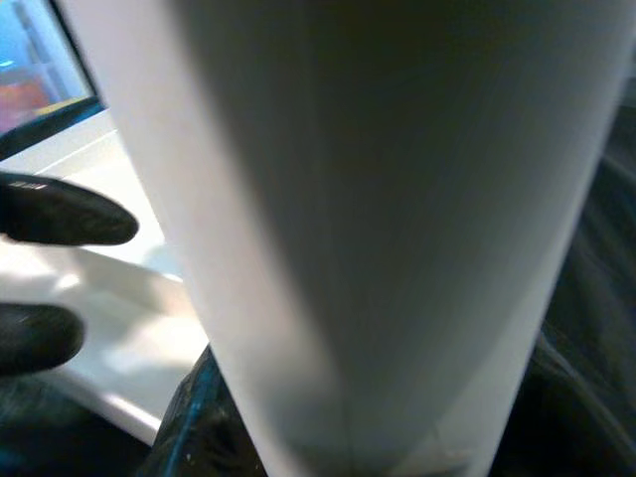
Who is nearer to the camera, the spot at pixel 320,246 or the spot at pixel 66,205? spot at pixel 320,246
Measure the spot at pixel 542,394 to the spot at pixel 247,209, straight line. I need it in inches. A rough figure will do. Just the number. 2
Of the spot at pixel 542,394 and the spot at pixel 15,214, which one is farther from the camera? spot at pixel 15,214
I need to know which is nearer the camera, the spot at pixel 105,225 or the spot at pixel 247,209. spot at pixel 247,209
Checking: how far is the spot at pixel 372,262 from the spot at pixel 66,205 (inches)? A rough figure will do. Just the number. 6
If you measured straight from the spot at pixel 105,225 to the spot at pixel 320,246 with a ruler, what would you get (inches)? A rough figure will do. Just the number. 5
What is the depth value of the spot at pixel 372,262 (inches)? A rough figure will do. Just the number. 2
